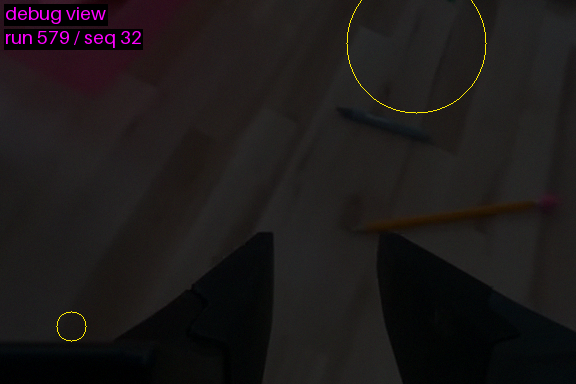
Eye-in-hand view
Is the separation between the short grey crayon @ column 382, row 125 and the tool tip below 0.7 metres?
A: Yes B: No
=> A: Yes
